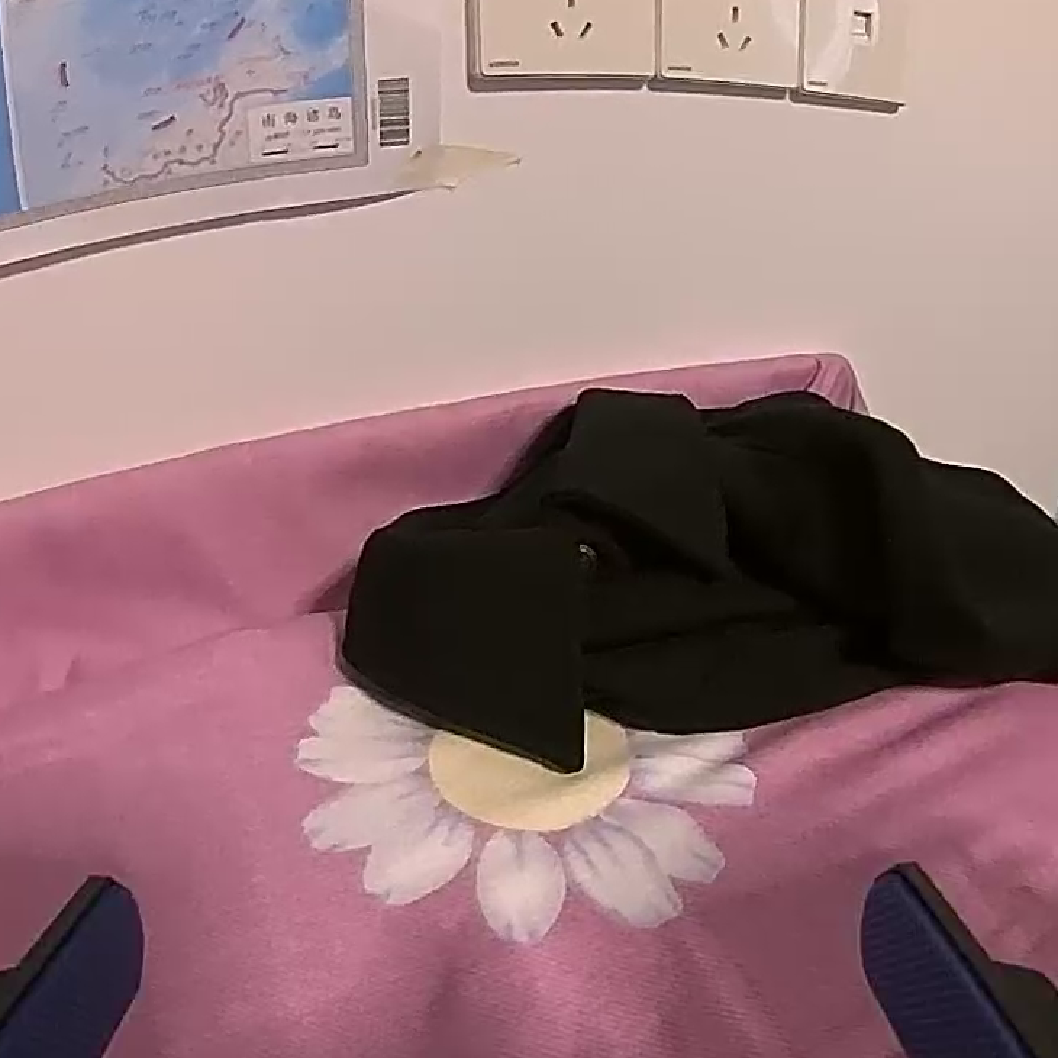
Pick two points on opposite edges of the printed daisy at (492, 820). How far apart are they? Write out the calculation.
Actual span ≈ 12.1 cm
Edge pixels: (325, 800), (716, 847)
Apparent span = √((716 − 325)² + (847 − 800)²) = 394 px
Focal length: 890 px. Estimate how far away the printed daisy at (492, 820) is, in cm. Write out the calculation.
Depth = focal length × actual span / apparent span = 890 × 12.1 / 394 = 27.3 cm
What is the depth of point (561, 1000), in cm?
21.8
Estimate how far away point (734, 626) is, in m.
0.314
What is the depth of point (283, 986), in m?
0.221
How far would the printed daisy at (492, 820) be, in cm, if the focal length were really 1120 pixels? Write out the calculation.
Depth = focal length × actual span / apparent span = 1120 × 12.1 / 394 = 34.4 cm
